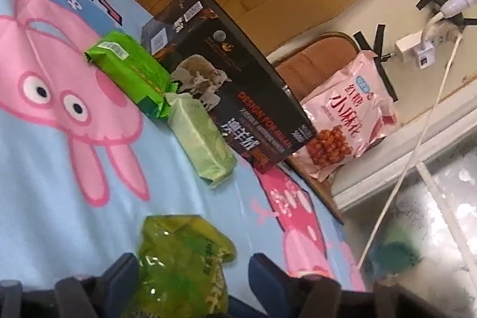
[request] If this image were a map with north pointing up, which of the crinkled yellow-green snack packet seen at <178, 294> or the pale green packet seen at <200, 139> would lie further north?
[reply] The pale green packet
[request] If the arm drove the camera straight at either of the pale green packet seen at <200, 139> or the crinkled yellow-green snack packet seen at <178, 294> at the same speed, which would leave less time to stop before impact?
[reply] The crinkled yellow-green snack packet
